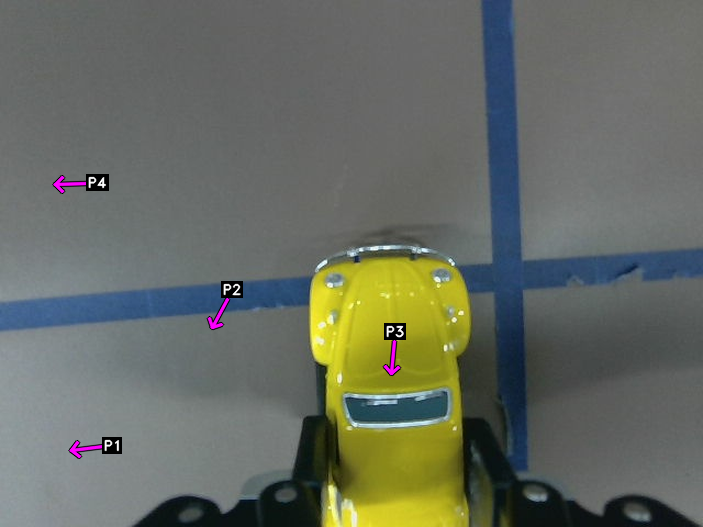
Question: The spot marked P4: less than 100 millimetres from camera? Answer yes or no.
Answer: no

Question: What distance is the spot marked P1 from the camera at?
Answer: The camera is 187 millimetres from the spot marked P1.

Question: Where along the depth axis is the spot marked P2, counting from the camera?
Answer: 179 millimetres from the camera.

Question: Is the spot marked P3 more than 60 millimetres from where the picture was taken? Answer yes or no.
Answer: yes

